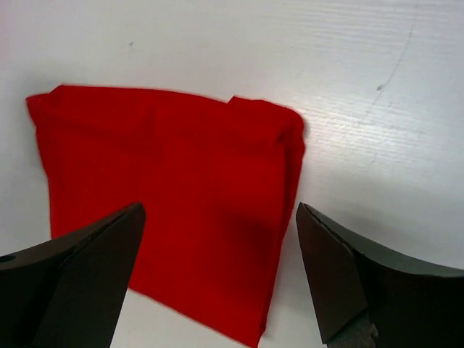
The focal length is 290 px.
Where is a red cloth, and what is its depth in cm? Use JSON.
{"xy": [212, 167], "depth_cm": 26.8}
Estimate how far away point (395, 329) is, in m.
0.06
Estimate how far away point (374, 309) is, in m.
0.07
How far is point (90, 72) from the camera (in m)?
0.35
